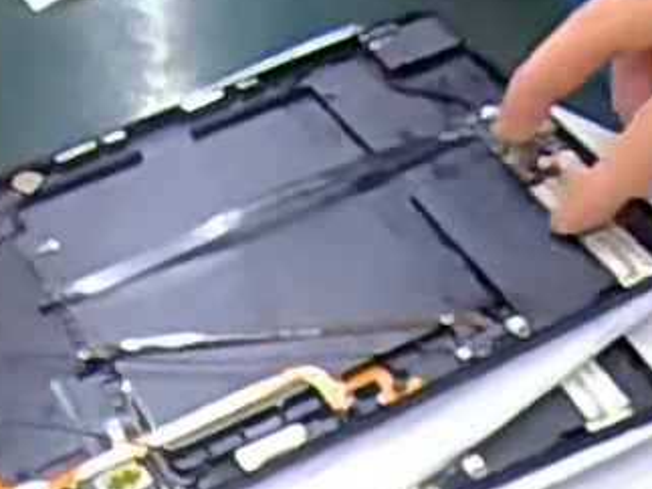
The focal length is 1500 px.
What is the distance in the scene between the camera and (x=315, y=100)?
20.77 inches

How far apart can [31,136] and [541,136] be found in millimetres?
210

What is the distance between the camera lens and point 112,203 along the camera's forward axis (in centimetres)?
49.2

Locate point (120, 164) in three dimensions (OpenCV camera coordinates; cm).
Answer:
(-7.0, -2.7, 50.6)

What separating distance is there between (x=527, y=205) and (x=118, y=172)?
136 millimetres

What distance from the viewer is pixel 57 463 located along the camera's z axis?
0.42m

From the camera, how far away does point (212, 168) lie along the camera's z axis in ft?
1.64

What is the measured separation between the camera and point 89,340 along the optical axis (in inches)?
17.76

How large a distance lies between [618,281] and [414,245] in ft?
0.21

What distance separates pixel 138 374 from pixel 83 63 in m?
0.23

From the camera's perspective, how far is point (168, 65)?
0.63 meters

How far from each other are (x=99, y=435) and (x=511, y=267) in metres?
0.14

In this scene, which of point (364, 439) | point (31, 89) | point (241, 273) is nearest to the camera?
point (364, 439)

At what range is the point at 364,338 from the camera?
17.63 inches

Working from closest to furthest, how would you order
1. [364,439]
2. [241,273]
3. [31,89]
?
[364,439] < [241,273] < [31,89]

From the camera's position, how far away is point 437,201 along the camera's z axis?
1.594ft

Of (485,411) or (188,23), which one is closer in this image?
(485,411)

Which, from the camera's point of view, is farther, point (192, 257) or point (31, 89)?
point (31, 89)

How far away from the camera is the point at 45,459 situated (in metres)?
0.42

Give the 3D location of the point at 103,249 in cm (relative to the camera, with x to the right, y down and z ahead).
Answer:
(-7.1, 0.2, 47.6)

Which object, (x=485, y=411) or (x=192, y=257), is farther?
(x=192, y=257)

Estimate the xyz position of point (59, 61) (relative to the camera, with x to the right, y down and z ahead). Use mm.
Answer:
(-112, -77, 631)

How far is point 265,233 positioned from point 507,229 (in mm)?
77
